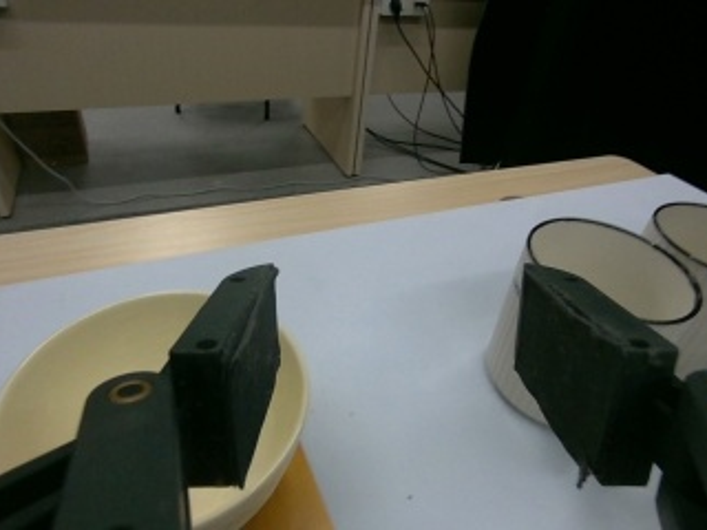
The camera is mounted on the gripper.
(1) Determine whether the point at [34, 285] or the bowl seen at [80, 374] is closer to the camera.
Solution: the bowl seen at [80, 374]
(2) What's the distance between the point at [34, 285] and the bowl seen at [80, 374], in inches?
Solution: around 6.0 in
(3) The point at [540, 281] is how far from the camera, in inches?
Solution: around 3.6 in
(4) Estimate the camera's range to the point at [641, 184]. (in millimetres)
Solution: around 559 mm
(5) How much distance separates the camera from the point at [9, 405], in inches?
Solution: around 7.4 in
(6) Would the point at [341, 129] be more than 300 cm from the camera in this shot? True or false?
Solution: false
